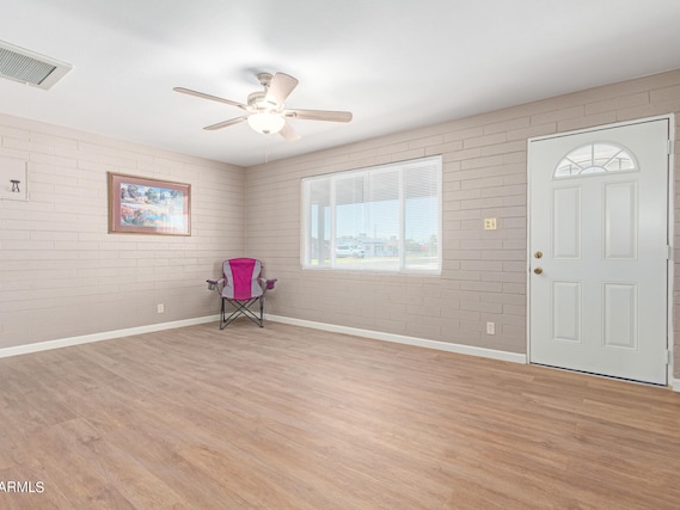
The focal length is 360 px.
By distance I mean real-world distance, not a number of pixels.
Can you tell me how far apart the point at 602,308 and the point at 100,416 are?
3993 millimetres

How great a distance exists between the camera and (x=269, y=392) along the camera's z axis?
2833 mm

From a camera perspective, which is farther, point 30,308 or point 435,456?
point 30,308

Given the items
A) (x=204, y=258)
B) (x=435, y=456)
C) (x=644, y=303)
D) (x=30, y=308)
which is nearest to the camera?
(x=435, y=456)

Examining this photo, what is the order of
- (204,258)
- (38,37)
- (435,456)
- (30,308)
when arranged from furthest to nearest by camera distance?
(204,258) → (30,308) → (38,37) → (435,456)

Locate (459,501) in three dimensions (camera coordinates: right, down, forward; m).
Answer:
(0.53, 1.09, 1.59)

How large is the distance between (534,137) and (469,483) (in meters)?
3.05

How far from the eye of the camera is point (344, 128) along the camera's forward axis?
4222mm

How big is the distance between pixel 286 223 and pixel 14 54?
3.49m

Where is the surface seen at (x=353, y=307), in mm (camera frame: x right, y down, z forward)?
(174, 703, 4780)

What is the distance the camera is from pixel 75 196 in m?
4.29

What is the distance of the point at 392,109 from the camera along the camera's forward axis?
3.65m

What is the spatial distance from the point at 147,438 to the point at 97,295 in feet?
10.0

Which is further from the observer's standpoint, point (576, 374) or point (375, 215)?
point (375, 215)

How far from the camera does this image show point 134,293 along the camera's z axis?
4796 mm

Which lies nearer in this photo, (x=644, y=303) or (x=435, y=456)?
(x=435, y=456)

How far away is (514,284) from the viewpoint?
3.53 metres

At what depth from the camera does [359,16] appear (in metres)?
2.19

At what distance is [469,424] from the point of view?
228 centimetres

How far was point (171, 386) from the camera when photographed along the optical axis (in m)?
2.95

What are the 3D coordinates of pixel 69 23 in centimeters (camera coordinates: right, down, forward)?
(-170, -146, 226)

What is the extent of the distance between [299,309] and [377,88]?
10.9ft

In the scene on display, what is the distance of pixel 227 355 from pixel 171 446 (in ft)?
5.99
